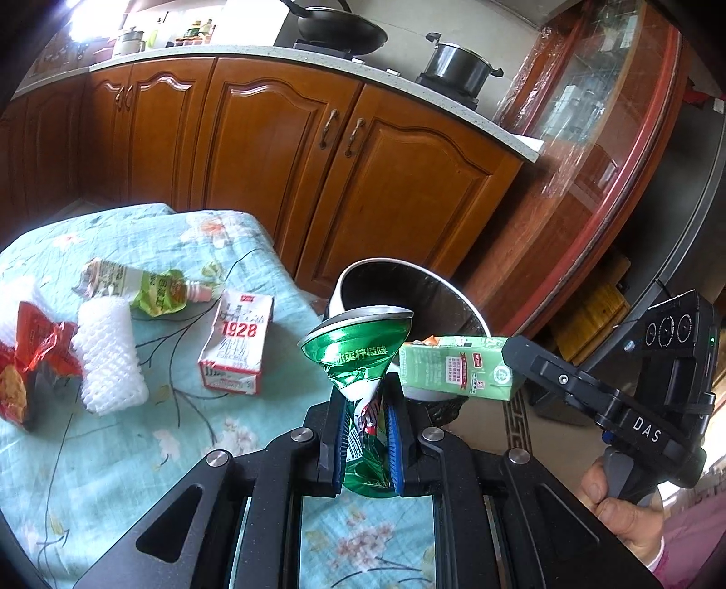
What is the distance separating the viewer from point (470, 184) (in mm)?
650

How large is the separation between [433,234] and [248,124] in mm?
623

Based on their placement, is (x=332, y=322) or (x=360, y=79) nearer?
(x=332, y=322)

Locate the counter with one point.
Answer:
(114, 449)

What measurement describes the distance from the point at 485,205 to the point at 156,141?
1.090 meters

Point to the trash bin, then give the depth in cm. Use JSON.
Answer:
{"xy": [338, 297], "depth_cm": 28.4}

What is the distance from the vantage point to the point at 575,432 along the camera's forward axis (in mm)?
1034

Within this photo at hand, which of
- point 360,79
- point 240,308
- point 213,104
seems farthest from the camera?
point 213,104

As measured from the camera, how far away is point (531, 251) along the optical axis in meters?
0.599

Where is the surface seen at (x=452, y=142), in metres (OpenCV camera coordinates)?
(0.210, -0.420, 0.587)

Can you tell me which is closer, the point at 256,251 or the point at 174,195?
the point at 256,251

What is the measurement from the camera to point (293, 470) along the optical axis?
6.6 cm

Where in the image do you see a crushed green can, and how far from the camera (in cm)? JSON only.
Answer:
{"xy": [361, 363], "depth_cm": 9.8}

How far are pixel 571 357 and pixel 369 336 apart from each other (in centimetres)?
107.7

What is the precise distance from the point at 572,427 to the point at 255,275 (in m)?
1.530

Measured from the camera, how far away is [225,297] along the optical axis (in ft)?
0.726

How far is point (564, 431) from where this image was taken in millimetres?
1014

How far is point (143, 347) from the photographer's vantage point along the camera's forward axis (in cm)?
18.2

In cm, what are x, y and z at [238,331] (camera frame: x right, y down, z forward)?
(-10.1, 1.6, 20.3)

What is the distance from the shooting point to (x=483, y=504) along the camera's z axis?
1.98 inches
